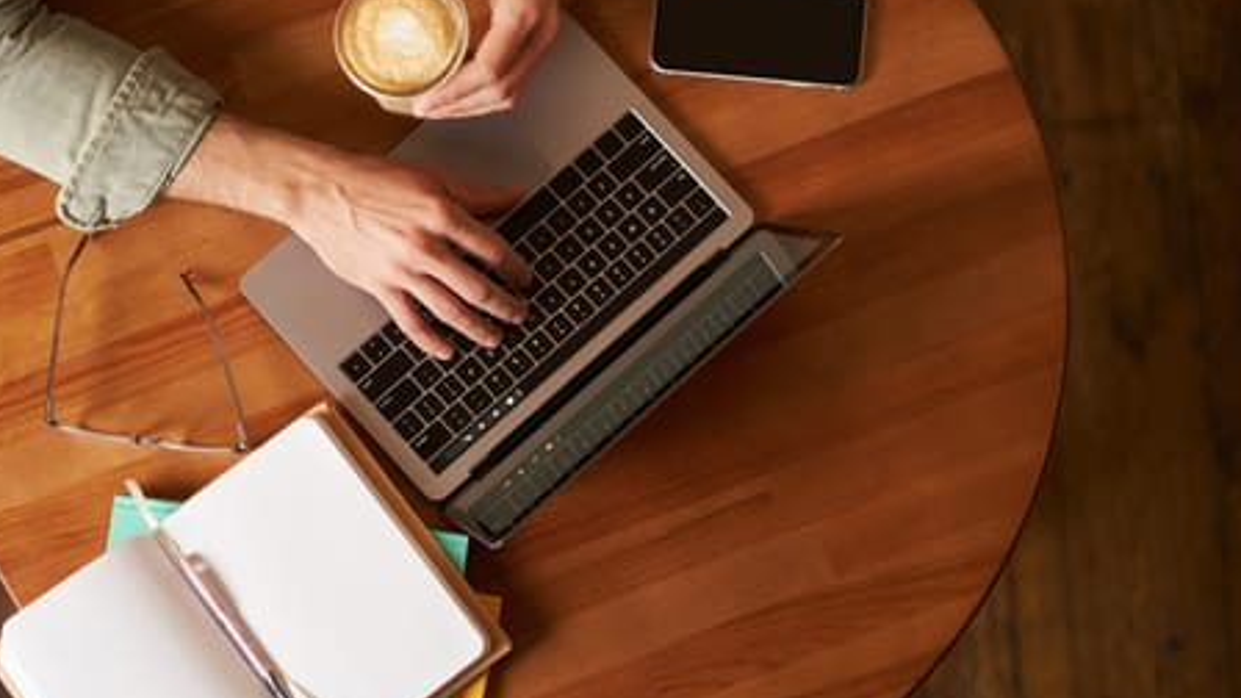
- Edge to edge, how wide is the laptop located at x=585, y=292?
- 1.0 ft
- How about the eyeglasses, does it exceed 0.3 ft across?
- Yes
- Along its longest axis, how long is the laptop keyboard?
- 0.9 ft
